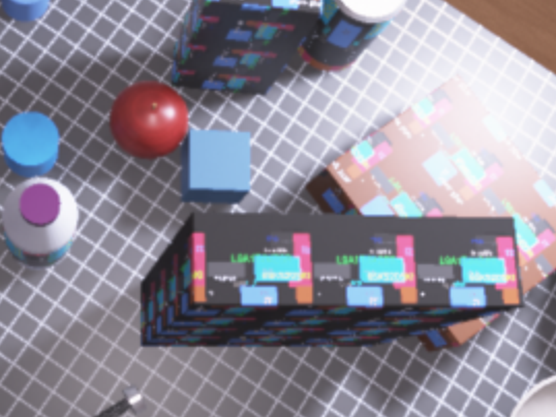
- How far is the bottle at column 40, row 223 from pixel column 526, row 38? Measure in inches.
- 49.6 inches.
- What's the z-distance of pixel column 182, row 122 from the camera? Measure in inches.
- 32.5 inches.
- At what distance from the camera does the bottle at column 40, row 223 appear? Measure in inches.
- 27.7 inches.
